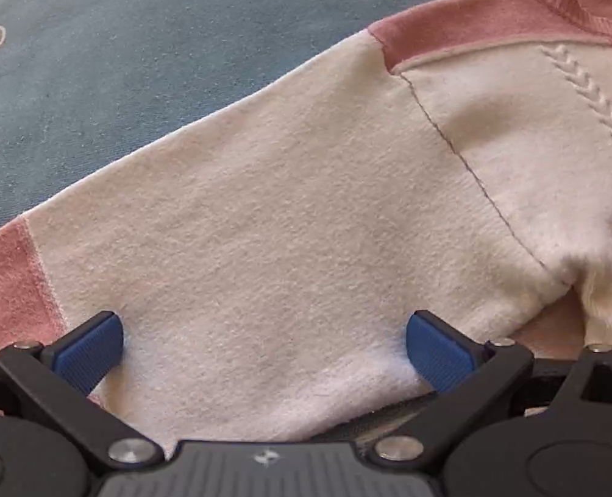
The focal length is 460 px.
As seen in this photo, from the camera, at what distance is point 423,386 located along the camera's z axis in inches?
5.53

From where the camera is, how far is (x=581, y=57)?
0.223m

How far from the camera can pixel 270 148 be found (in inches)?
7.32

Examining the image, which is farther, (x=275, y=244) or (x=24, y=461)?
(x=275, y=244)

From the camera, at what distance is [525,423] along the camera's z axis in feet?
0.219

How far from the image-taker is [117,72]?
22.2cm

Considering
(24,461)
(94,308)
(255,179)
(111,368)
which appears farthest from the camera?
(255,179)

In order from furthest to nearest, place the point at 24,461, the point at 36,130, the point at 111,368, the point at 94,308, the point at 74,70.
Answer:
the point at 74,70 → the point at 36,130 → the point at 94,308 → the point at 111,368 → the point at 24,461

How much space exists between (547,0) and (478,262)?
0.211 metres

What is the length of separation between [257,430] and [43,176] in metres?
0.152

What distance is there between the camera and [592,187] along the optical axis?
178mm

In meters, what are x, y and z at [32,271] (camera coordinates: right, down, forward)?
(-0.109, 0.011, 0.158)

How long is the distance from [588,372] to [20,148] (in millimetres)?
252

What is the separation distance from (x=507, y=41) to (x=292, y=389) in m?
0.221

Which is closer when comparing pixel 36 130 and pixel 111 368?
pixel 111 368

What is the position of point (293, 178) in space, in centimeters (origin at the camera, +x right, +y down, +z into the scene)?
(-0.5, -2.8, 18.0)

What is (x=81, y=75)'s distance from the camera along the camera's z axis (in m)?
0.223

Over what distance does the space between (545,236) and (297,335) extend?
0.097m

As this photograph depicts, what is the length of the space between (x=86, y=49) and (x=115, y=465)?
0.258 metres

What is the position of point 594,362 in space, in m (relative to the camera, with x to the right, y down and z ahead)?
(0.065, 0.027, 0.086)

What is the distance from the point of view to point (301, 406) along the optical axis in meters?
0.136

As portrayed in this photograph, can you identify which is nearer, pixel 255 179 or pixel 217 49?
pixel 255 179

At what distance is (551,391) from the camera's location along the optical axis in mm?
91
